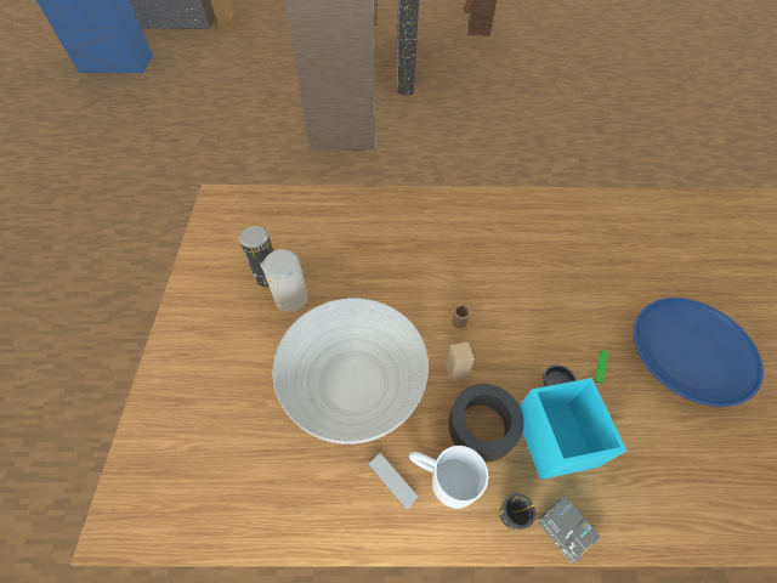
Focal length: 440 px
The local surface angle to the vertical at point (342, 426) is 56°.
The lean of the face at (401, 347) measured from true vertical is 47°.
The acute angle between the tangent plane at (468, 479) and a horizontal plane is 1°.
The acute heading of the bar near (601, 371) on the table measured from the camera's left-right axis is 67°.
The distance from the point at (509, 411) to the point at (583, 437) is 139 mm.
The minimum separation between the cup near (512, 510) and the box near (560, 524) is 14 mm.
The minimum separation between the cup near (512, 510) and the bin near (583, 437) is 50 mm.
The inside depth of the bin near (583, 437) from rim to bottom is 95 mm.
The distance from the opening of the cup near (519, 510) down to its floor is 40 mm.
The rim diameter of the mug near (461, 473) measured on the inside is 73 mm.
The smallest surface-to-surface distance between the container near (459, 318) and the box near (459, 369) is 69 mm.
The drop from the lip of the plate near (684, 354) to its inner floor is 23 mm.
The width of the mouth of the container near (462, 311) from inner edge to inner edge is 24 mm.
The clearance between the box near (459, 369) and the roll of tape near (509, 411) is 31 mm.
